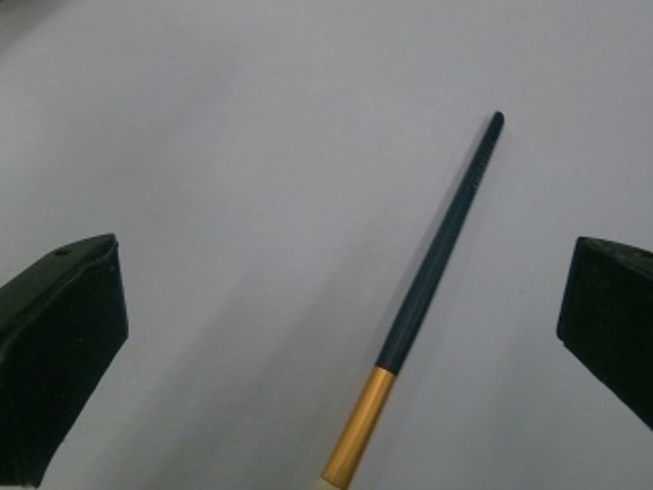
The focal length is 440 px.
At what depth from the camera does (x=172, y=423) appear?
0.125 metres

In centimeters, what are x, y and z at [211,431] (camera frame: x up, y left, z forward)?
(-5.4, 3.4, 12.6)

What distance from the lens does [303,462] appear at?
127 mm

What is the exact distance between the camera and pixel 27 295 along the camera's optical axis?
0.211 ft

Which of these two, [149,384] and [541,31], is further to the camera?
[541,31]

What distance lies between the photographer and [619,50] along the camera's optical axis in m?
0.199

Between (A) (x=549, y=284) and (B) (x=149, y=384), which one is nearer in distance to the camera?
(B) (x=149, y=384)

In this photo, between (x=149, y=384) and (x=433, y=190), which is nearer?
(x=149, y=384)

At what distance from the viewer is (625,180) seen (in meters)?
0.176

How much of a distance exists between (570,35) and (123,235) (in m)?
0.202

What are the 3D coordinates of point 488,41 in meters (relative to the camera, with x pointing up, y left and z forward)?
(0.086, -0.068, 0.192)

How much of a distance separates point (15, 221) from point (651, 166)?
23.4 cm

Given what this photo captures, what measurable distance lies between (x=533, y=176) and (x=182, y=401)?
146mm

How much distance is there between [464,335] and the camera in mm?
146

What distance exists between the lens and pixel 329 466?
123mm

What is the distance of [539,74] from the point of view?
0.620 ft

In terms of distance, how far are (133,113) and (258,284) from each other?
0.080 meters
